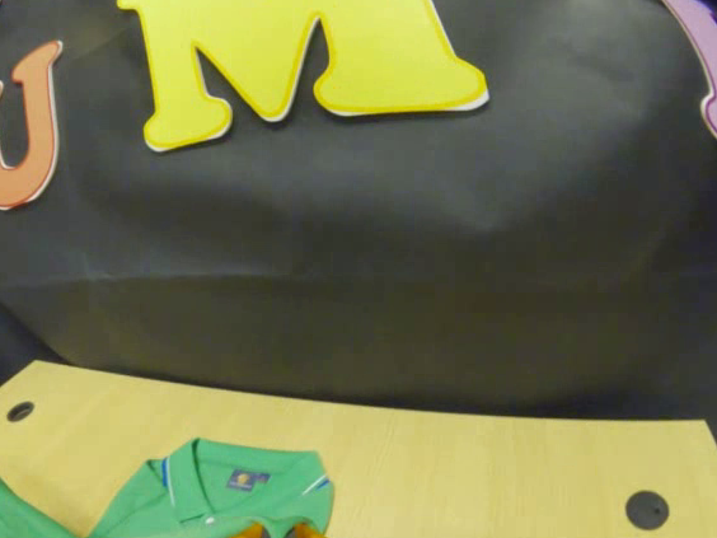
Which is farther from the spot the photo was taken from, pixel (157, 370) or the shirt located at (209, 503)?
pixel (157, 370)
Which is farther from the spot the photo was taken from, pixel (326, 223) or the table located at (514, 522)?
pixel (326, 223)
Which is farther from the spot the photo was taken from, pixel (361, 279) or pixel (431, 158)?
pixel (361, 279)
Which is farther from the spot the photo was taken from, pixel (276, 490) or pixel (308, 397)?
pixel (308, 397)
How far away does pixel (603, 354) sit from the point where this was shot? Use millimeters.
370
